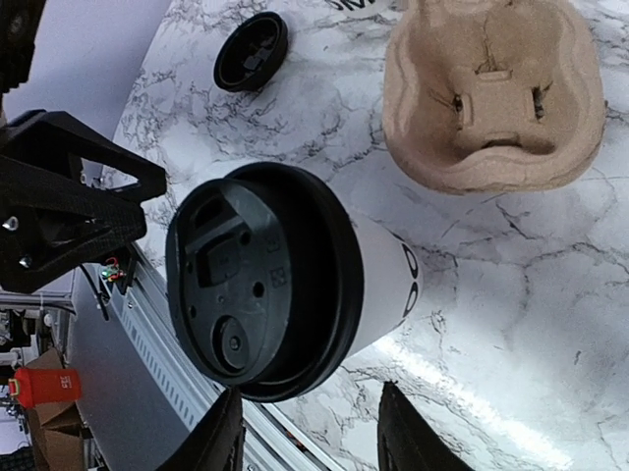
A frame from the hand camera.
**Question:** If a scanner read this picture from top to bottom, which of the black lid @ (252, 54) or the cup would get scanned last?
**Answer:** The cup.

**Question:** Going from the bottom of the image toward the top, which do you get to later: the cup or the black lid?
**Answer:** The black lid.

